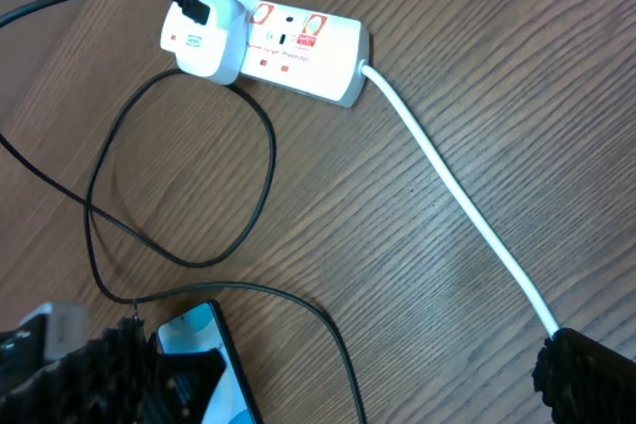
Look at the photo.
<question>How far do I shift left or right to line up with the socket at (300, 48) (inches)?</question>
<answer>1.8 inches to the left</answer>
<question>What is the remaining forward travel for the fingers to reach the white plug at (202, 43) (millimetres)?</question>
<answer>265 millimetres</answer>
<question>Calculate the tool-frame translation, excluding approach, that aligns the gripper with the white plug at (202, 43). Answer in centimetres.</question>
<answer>12.4 centimetres to the left, then 5.4 centimetres up</answer>
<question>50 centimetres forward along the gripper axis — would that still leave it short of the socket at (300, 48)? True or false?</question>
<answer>false</answer>
